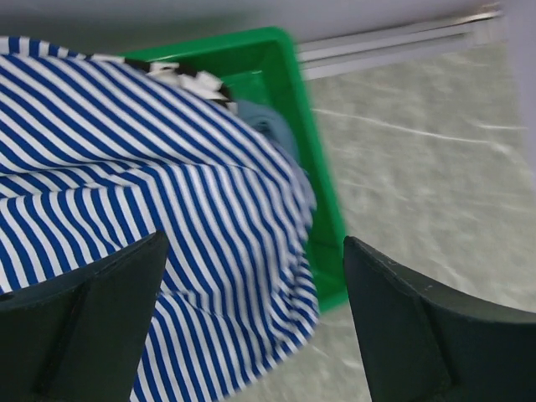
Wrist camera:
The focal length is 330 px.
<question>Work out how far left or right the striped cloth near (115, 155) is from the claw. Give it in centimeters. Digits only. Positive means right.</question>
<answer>-9.0</answer>
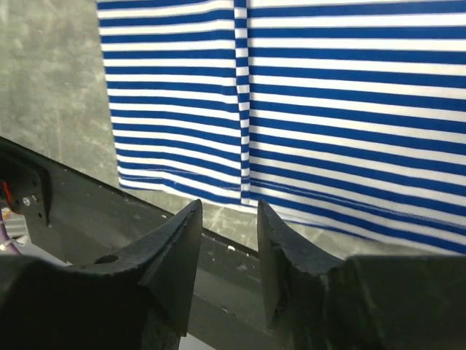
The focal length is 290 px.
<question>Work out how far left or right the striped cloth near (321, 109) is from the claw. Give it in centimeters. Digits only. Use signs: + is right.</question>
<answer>5.0</answer>
